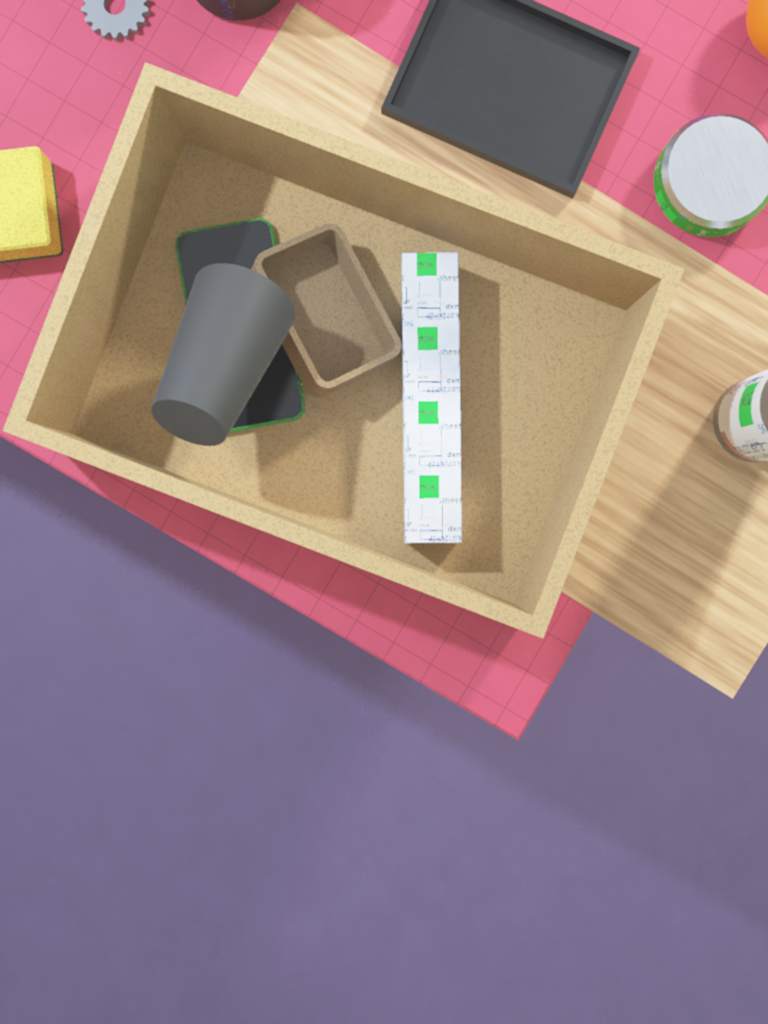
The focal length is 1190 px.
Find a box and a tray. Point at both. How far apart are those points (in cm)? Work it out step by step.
Box: at (431, 398), depth ≈ 85.3 cm
Tray: at (329, 310), depth ≈ 88.6 cm
Gap across the image ≈ 10.2 cm
Depth gap = 88.6 - 85.3 = 3.3 cm
Distance = √(gap across the image² + depth gap²) = √(10.2² + 3.3²) = 10.7 cm
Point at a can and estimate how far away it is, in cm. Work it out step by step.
Pixel: (713, 175)
Edges: (710, 114), (710, 236)
Span in the image = 236 - 114 = 122 px
Actual span ≈ 8.7 cm
Distance = focal length · actual span / span in the image = 1190 · 8.7 / 122 = 84.9 cm
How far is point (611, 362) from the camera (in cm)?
86.7
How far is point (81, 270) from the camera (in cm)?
78.1
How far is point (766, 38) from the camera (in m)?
0.86
